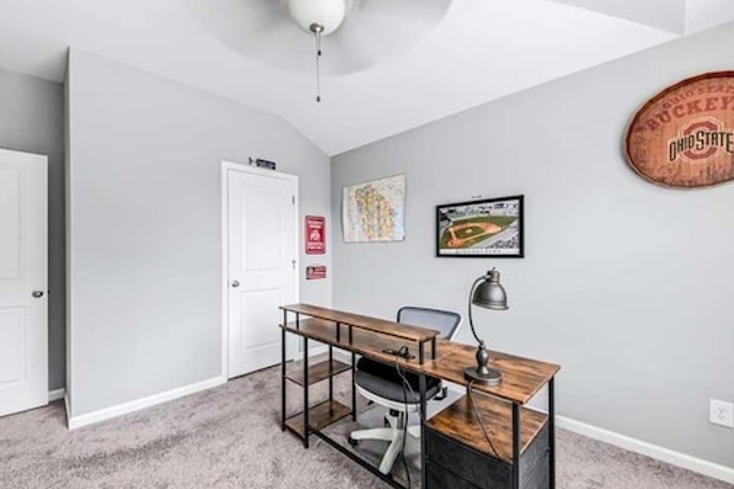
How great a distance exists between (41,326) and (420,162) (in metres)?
3.40

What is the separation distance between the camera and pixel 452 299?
9.46ft

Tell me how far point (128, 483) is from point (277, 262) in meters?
2.11

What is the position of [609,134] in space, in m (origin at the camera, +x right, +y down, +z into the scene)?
(1.48, -0.67, 2.19)

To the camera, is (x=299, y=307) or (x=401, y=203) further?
(x=401, y=203)

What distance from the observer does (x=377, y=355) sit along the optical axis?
1.61 meters

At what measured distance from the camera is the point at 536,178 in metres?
2.45

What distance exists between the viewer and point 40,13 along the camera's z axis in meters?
1.88

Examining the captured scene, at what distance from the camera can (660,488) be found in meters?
1.78

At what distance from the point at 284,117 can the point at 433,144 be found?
5.12 ft

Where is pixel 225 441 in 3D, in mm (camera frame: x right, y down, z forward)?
(-931, 1281, 2057)

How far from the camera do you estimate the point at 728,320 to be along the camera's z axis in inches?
73.0

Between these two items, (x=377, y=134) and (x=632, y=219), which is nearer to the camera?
(x=632, y=219)

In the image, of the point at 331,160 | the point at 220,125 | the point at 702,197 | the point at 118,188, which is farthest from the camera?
the point at 331,160

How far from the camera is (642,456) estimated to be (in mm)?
2042

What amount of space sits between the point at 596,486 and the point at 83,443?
300 cm

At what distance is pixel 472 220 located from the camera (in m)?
2.75

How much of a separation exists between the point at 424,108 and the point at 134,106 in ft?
7.55

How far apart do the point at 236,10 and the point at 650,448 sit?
3538 millimetres

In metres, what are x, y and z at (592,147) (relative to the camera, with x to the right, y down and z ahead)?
(1.41, -0.61, 2.24)

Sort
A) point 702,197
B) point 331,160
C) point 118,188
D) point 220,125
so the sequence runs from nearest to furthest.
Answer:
point 702,197 → point 118,188 → point 220,125 → point 331,160

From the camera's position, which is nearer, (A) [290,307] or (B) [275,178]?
(A) [290,307]

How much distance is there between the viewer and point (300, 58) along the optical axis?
8.04 ft
